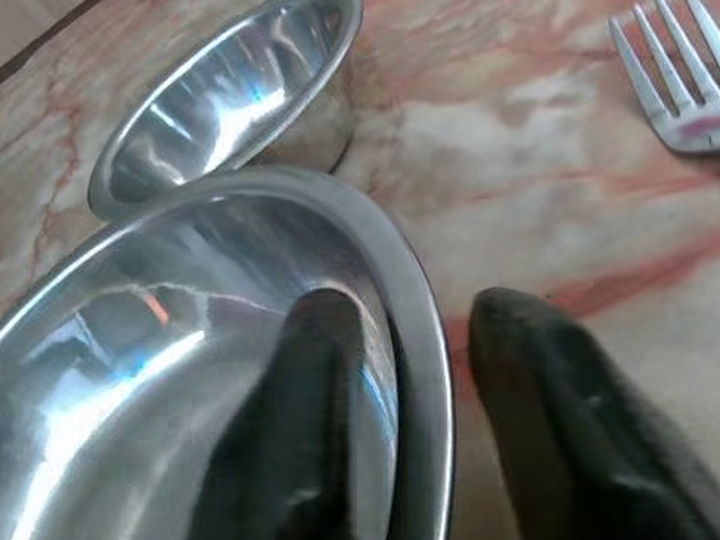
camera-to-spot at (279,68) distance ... 235 mm.
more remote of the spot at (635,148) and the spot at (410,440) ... The spot at (635,148).
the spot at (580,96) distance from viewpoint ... 174 mm.
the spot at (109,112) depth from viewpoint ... 432 mm.
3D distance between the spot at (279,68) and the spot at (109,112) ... 251 mm.
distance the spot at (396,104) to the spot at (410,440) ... 167 mm.
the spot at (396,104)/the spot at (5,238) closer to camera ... The spot at (396,104).
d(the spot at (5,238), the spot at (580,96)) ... 366 mm.
